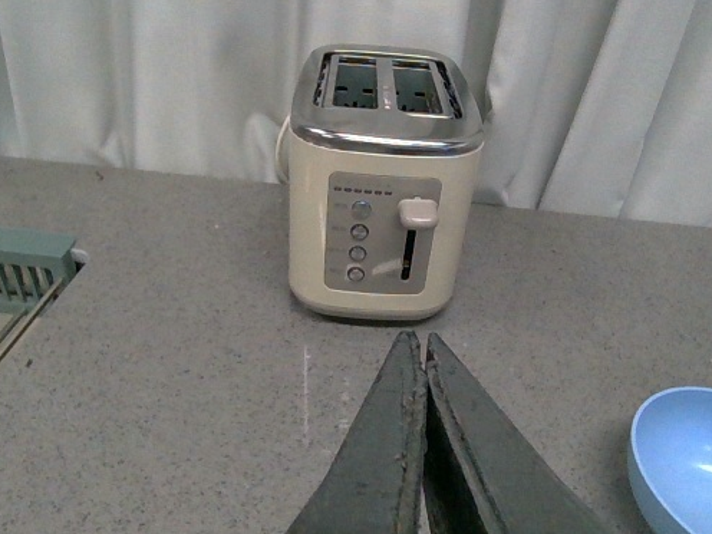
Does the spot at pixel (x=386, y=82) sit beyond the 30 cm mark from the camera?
yep

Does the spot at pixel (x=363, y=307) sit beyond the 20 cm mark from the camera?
yep

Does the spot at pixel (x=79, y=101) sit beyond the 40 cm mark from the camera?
yep

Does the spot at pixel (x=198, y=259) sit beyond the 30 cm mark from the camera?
yep

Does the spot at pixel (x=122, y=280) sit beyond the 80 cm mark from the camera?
nope

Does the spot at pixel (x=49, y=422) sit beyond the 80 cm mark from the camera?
nope

